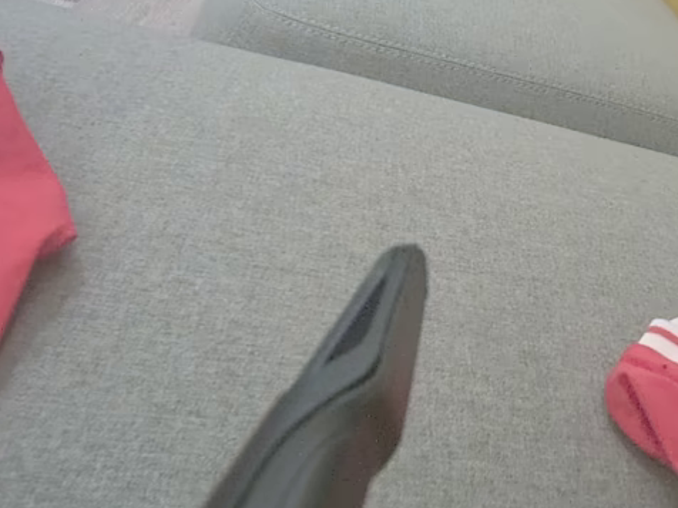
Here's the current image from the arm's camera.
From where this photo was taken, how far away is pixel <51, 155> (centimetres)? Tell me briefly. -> Pixel <51, 155> lies at roughly 31.3 cm from the camera.
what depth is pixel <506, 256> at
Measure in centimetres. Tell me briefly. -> The z-distance from the camera to pixel <506, 256> is 30.6 cm.
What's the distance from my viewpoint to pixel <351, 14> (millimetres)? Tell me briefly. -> The camera is separated from pixel <351, 14> by 592 mm.
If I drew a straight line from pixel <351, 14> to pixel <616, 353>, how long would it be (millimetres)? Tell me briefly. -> Pixel <351, 14> and pixel <616, 353> sit about 417 mm from each other.
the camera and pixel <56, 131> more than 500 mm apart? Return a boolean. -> false
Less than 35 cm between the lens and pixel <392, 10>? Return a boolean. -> false
